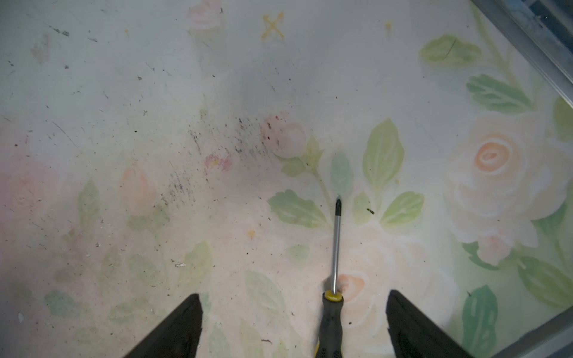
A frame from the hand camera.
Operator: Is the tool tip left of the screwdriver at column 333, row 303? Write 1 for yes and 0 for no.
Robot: 1
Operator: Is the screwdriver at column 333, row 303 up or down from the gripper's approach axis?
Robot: Down.
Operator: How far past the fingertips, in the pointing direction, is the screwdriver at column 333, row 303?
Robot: Roughly 4.2 centimeters.
